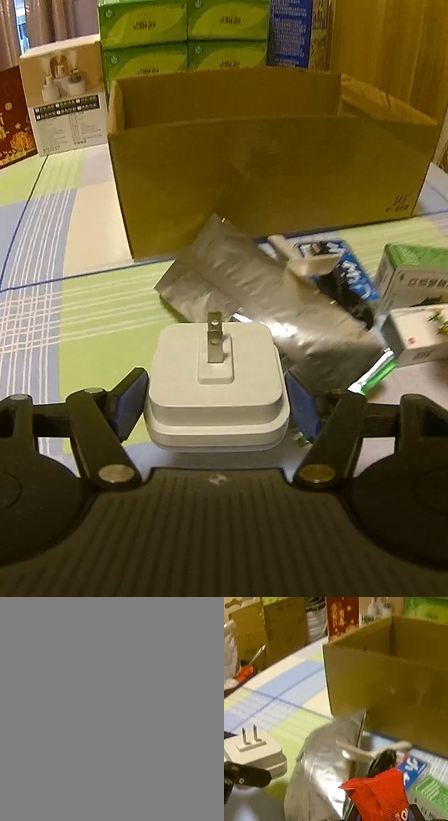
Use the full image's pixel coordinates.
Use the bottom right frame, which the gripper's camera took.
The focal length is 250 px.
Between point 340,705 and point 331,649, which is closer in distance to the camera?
point 331,649

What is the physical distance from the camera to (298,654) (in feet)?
2.268

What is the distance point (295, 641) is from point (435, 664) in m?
1.125

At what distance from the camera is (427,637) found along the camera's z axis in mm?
463

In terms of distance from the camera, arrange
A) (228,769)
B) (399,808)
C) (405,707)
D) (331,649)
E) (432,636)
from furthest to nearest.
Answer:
(432,636)
(331,649)
(405,707)
(228,769)
(399,808)

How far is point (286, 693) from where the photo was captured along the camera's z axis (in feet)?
1.697

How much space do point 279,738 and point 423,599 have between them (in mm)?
435

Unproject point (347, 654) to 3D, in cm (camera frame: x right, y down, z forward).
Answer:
(1.3, -7.4, 34.0)

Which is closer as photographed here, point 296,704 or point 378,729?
point 378,729

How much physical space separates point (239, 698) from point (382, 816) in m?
0.481

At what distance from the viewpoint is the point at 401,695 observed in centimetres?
31.8

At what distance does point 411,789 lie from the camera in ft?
0.746

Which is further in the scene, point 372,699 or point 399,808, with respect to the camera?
point 372,699

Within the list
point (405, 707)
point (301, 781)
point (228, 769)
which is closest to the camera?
point (228, 769)

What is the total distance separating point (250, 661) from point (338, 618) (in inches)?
29.42

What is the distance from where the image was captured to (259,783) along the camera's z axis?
22.1 cm

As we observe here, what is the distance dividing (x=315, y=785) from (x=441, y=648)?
36.2 centimetres

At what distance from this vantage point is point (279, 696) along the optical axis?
1.683 feet

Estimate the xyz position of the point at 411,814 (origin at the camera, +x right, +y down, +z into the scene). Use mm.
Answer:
(36, 51, 112)

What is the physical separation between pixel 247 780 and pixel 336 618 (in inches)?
23.08

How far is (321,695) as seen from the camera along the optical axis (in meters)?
0.494

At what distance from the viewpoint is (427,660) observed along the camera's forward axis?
1.603 feet

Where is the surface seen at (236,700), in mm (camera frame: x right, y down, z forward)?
(-219, -24, 525)
